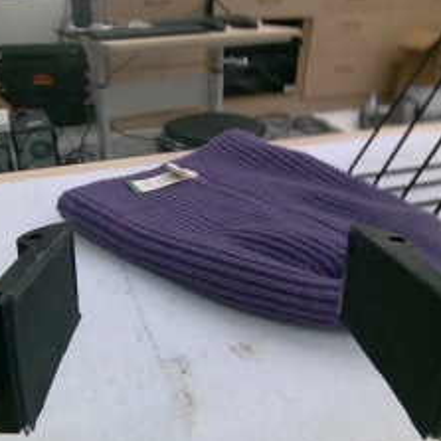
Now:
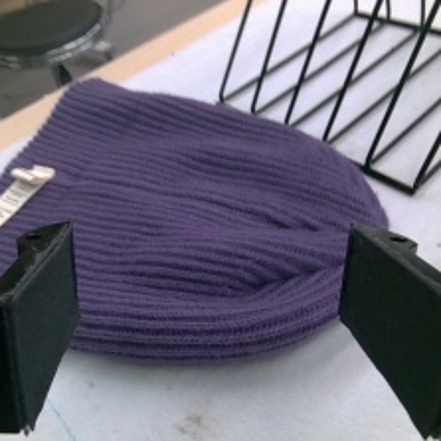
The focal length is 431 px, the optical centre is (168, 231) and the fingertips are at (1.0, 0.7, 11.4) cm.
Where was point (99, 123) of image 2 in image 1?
[243, 158]
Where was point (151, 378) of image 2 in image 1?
[219, 313]
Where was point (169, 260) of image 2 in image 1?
[267, 232]
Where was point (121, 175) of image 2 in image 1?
[248, 188]
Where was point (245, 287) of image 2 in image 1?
[322, 271]
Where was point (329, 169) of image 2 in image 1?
[427, 225]
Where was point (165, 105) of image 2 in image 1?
[300, 159]
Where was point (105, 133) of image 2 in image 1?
[245, 165]
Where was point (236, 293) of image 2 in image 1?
[314, 273]
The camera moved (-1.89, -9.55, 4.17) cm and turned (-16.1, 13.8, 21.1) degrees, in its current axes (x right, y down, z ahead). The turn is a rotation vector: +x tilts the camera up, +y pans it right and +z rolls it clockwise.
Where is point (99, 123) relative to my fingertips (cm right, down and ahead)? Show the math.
Match in image 1: (243, 158)
Lens distortion: small
With the camera's turn undone = (243, 158) rotated by (16.1, -13.8, -21.1) degrees = (84, 21)
Parallax in y = 21 − 123 = -102 px
Pixels from centre = 21 − 231 = -210 px
Depth = (focal length × move down − pixels from centre × move ahead) ÷ parallax = (431 × (-9.55) − (-210) × 4.17) ÷ (-102) = (-4116.05 − (-875.7)) ÷ (-102) = -3240.35 ÷ (-102) = 31.8 cm
Right of the camera = (x − centre x) × depth ÷ focal length = (99 − 168) × 31.8 ÷ 431 = -5.1 cm
Down from the camera = (y − centre y) × depth ÷ focal length = (123 − 231) × 31.8 ÷ 431 = -8.0 cm
Offset = (right, down, depth) − fingertips = (-5.1, -8.0, 31.8) − (1.0, 0.7, 11.4) = (-6.1, -8.7, 20.4) cm
Between the fingers? no
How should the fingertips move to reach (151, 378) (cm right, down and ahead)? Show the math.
Match in image 1: (219, 313)
Lens distortion: small
With the camera's turn undone = (219, 313) rotated by (16.1, -13.8, -21.1) degrees = (120, 188)
Parallax in y = 188 − 378 = -190 px
Pixels from centre = 188 − 231 = -43 px
Depth = (focal length × move down − pixels from centre × move ahead) ÷ parallax = (431 × (-9.55) − (-43) × 4.17) ÷ (-190) = (-4116.05 − (-179.31)) ÷ (-190) = -3936.74 ÷ (-190) = 20.7 cm
Right of the camera = (x − centre x) × depth ÷ focal length = (151 − 168) × 20.7 ÷ 431 = -0.8 cm
Down from the camera = (y − centre y) × depth ÷ focal length = (378 − 231) × 20.7 ÷ 431 = 7.1 cm
Offset = (right, down, depth) − fingertips = (-0.8, 7.1, 20.7) − (1.0, 0.7, 11.4) = (-1.8, 6.4, 9.3) cm
Between the fingers? no
